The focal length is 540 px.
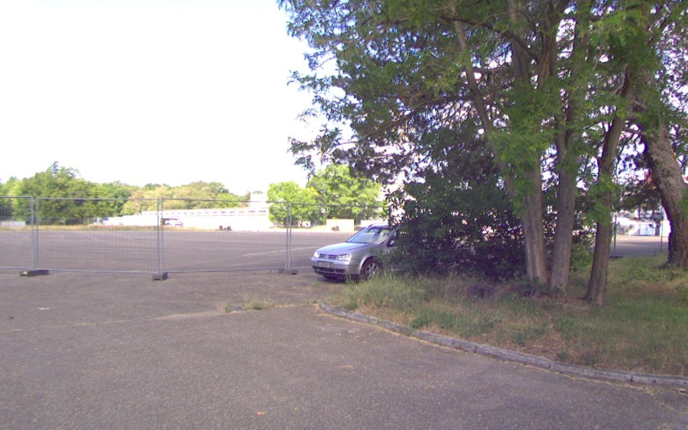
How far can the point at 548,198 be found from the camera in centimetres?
961

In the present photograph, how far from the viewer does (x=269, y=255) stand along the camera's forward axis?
22.9 m

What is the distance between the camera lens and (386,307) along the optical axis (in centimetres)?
847

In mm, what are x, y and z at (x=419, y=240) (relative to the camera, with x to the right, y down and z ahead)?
(1565, 513, 11137)

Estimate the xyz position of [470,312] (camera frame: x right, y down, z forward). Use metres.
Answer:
(1.89, 1.40, 7.99)

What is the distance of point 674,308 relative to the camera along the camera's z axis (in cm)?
817

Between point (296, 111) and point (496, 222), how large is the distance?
4493 mm

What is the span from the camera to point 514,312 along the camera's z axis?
759 centimetres

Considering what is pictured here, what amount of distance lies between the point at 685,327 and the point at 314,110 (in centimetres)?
702

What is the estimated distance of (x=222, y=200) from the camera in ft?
47.8

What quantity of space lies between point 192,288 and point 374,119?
5296mm

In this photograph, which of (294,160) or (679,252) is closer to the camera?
(294,160)

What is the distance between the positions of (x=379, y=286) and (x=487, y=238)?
2367mm

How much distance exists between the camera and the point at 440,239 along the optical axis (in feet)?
37.4

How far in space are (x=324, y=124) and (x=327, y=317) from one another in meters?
4.13

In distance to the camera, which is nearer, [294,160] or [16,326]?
[16,326]

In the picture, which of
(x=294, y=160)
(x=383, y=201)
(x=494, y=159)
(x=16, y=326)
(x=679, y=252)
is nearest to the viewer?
(x=494, y=159)

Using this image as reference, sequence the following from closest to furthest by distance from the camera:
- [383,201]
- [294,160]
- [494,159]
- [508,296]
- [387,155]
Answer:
1. [494,159]
2. [508,296]
3. [383,201]
4. [294,160]
5. [387,155]

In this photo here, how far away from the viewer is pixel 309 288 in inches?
474

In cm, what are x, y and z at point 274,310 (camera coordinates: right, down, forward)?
(-120, 159, 936)

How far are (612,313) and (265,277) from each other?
8502 millimetres

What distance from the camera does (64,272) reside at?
14.7m

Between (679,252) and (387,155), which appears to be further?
(387,155)
